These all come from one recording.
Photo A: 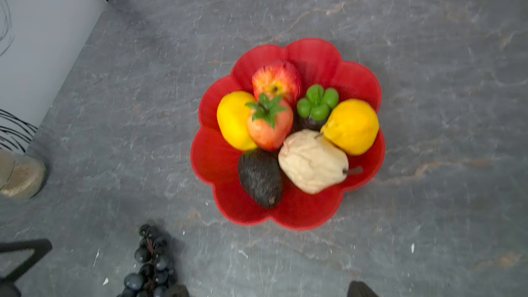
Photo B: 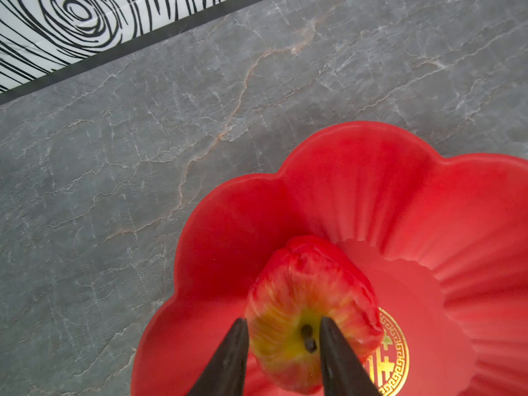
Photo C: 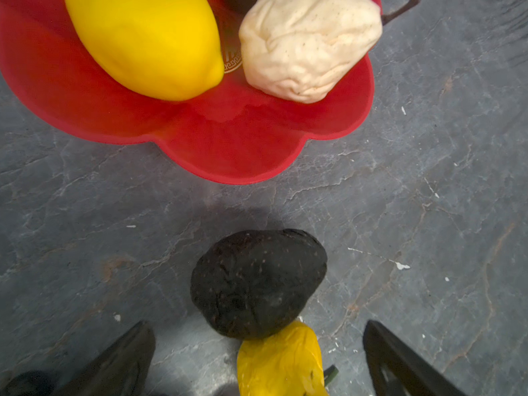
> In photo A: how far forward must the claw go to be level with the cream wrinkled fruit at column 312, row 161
15.0 centimeters
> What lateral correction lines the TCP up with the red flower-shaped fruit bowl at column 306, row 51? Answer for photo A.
6.0 centimeters to the right
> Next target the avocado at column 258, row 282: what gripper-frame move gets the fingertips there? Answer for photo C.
0.1 centimeters to the right, 0.5 centimeters up, 2.2 centimeters forward
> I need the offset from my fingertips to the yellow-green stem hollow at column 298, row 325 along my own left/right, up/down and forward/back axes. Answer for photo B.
0.6 centimeters to the right, 0.3 centimeters up, 0.0 centimeters back
